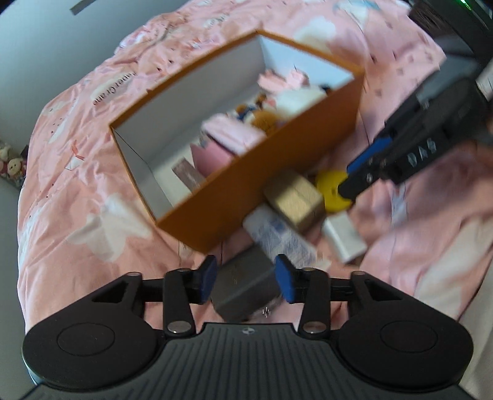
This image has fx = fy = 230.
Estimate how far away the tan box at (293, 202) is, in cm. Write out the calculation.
Physical size: about 4.9 cm
Endpoints: (281, 215), (312, 184)
Size in pixels = sqrt((312 - 281)^2 + (215 - 184)^2) = 44 px
Distance from the camera = focal length * physical size / size in pixels = 230 * 4.9 / 44 = 25.6 cm
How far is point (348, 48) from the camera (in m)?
0.315
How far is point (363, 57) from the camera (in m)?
0.306
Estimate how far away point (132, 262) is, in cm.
25.5
